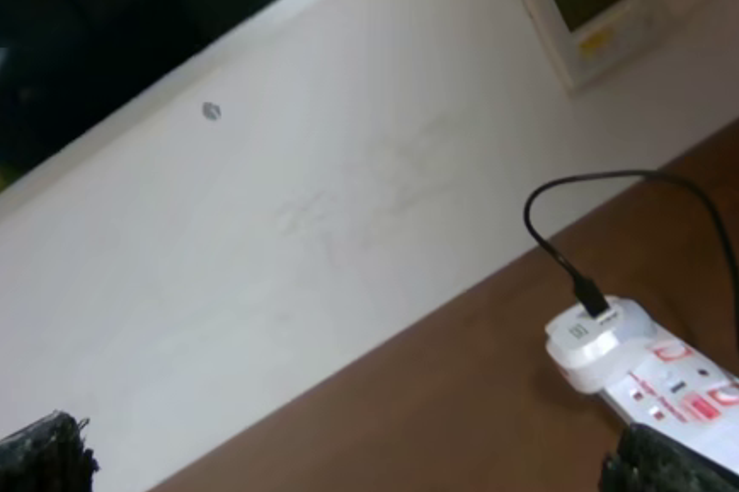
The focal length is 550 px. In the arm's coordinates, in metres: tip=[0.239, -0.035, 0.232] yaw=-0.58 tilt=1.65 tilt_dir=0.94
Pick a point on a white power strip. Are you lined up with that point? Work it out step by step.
White power strip: pixel (624, 361)
Spot straight below the gripper: below the image
Offset right in the image ≈ 0.080 m
Offset up in the image ≈ 0.251 m
Image right, in the arm's axes = (cos(yaw), sin(yaw)) = (cos(-0.58), sin(-0.58)) = (0.836, -0.548)
Image up, in the arm's axes = (-sin(yaw), cos(yaw)) = (0.548, 0.836)
Move = offset right × image right + offset up × image up = 0.080 × (0.836, -0.548) + 0.251 × (0.548, 0.836) = (0.204, 0.166) m
Target = tip + move = (0.239, -0.035) + (0.204, 0.166) = (0.443, 0.131) m
Distance to move = √(0.204² + 0.166²) = 0.263 m
Lined up (within 0.02 m)? 0.263 ≥ 0.02, so no
